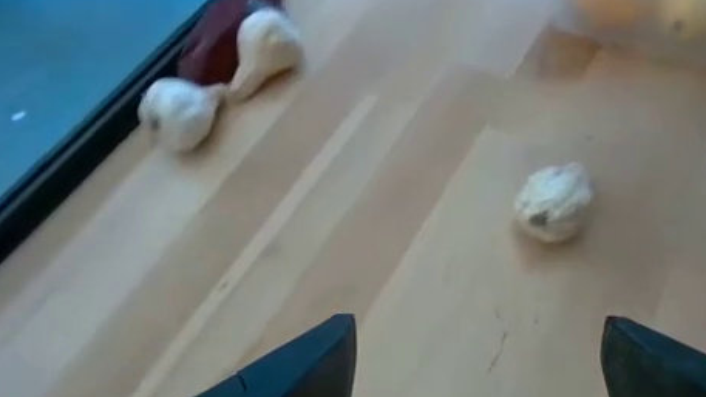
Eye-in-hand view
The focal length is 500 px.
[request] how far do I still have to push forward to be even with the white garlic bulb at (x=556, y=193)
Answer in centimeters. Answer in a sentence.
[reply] Moving straight along its axis, the tool tip reaches the level of the white garlic bulb at (x=556, y=193) after 16.7 centimeters.
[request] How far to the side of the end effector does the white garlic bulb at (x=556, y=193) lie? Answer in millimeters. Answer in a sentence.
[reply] Centering the tool tip on the white garlic bulb at (x=556, y=193) calls for a sideways translation of 62 millimeters to the right.
